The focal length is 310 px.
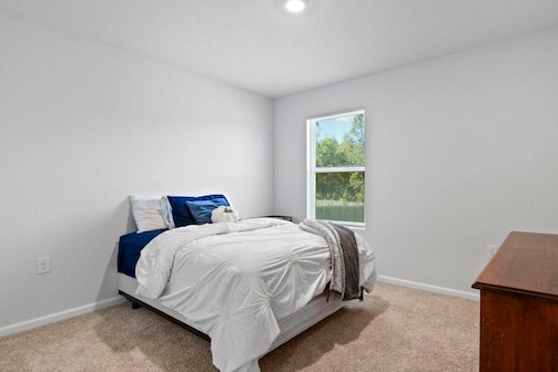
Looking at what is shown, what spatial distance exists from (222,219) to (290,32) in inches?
73.6

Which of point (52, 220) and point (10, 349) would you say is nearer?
point (10, 349)

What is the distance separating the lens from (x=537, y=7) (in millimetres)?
2145

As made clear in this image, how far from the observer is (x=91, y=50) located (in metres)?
2.93

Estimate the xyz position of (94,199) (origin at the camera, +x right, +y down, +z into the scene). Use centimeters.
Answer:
(-166, 12, 297)

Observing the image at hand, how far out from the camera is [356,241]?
2629 millimetres

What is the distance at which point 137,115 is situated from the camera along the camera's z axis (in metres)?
3.24

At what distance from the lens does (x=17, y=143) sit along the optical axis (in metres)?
2.57

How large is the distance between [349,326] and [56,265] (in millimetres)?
2479

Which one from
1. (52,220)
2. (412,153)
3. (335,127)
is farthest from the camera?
(335,127)

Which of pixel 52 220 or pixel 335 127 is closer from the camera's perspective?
pixel 52 220

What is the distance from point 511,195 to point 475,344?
139 cm

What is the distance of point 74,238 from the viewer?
286 centimetres

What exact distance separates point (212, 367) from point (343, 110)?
10.0 ft

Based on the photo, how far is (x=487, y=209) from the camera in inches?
109

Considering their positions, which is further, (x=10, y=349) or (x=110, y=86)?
(x=110, y=86)

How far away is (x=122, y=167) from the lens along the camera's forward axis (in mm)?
3149

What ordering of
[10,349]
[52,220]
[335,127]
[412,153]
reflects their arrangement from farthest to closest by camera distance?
1. [335,127]
2. [412,153]
3. [52,220]
4. [10,349]

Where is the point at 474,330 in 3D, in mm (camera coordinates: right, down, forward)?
(1495, 1103, 2280)

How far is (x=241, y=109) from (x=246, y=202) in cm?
127

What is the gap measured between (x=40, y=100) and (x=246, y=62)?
1.84 meters

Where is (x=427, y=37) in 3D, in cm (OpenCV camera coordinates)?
(134, -134, 265)

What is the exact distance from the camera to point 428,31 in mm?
2551
